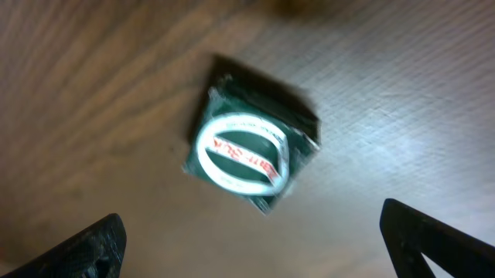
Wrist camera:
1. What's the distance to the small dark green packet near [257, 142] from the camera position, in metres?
Close to 0.133 metres.
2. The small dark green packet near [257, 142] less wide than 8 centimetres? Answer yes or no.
yes
